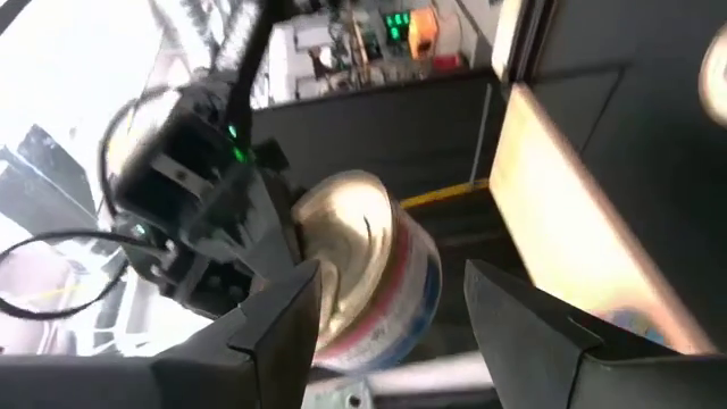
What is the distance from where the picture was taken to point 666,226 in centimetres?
47.5

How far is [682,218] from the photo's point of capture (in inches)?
17.67

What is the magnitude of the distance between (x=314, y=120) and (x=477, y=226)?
103.8 centimetres

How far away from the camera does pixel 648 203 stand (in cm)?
50.0

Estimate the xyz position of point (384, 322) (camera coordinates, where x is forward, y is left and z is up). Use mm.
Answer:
(150, -7, -46)

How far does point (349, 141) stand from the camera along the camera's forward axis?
2019mm

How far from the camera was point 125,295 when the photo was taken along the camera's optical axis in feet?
7.277

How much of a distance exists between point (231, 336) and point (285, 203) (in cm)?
14.0

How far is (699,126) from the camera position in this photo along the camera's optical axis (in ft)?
1.332

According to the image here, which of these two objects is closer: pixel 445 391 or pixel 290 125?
pixel 445 391

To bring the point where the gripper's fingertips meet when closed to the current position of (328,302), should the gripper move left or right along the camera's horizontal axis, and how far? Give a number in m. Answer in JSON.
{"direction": "left", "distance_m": 0.026}

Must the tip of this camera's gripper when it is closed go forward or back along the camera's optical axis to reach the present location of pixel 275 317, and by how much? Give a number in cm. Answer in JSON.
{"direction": "back", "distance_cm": 4.2}

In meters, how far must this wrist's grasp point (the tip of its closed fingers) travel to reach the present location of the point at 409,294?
0.047

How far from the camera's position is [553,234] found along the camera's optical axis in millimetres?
464

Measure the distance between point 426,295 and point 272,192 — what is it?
97 mm

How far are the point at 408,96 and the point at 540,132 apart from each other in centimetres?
167.8

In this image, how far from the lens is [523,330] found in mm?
78

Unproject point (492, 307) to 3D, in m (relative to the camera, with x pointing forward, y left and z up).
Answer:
(0.092, -0.031, -0.025)

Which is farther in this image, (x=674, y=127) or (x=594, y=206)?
(x=674, y=127)

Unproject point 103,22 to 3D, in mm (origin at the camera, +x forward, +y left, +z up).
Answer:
(2767, 1999, 1422)

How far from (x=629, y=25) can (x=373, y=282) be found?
0.552 m

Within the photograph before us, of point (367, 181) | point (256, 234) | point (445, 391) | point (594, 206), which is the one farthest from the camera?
point (445, 391)

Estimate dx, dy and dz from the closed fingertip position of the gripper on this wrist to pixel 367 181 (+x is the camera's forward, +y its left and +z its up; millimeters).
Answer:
(51, 10, 31)

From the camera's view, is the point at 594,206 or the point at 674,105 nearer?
the point at 594,206

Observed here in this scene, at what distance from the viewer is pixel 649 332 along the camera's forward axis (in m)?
0.326

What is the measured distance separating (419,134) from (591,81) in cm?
148.0

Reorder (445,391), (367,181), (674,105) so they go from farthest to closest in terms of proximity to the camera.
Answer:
(445,391) → (674,105) → (367,181)
